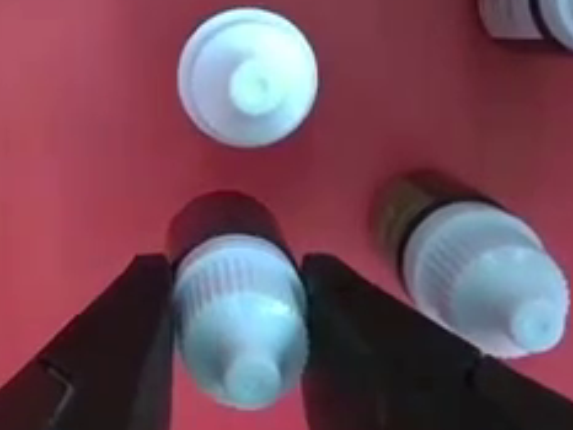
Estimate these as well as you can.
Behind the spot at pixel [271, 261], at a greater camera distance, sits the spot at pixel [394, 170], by 0.039 m.
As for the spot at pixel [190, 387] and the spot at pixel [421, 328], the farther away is the spot at pixel [190, 387].
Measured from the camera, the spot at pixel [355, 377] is 0.087 m away.
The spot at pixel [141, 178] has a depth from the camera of 0.134 m.
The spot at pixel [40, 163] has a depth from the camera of 0.132 m.
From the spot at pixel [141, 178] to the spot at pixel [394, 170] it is 0.043 m.
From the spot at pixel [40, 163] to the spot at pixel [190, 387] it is 0.047 m.
